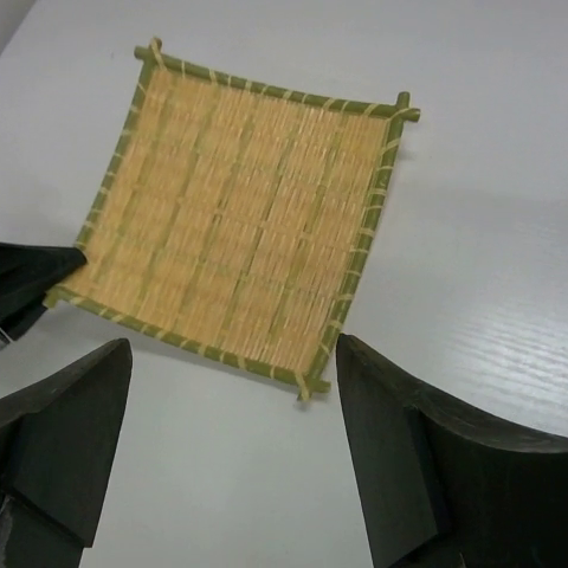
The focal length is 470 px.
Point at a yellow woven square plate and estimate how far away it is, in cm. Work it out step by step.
Pixel: (225, 239)
Opposite edges: (186, 348), (278, 88)
Apparent size = sqrt((278 - 186)**2 + (348 - 88)**2) = 276 px
Actual size ~ 21.9 cm
Depth = focal length * actual size / apparent size = 470 * 21.9 / 276 = 37.3 cm
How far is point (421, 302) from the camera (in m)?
0.30
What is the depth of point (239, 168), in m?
0.36
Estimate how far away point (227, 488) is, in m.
0.30
